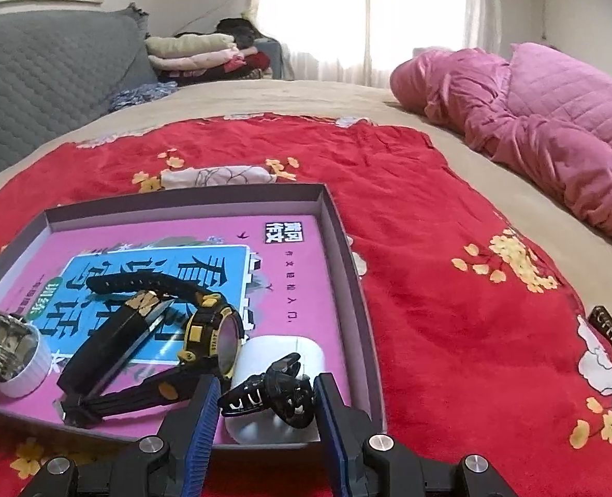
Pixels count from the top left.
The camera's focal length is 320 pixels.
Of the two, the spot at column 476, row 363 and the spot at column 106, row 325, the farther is the spot at column 476, row 363.
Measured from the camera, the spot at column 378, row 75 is 2.439 m away.
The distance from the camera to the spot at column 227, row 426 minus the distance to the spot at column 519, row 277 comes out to -0.123 m.
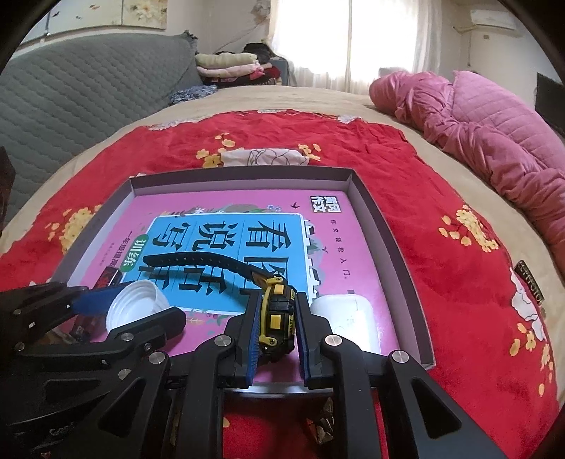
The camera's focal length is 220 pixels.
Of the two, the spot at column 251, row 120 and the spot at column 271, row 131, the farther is the spot at column 251, row 120.
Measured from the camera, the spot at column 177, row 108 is 0.821 m away.
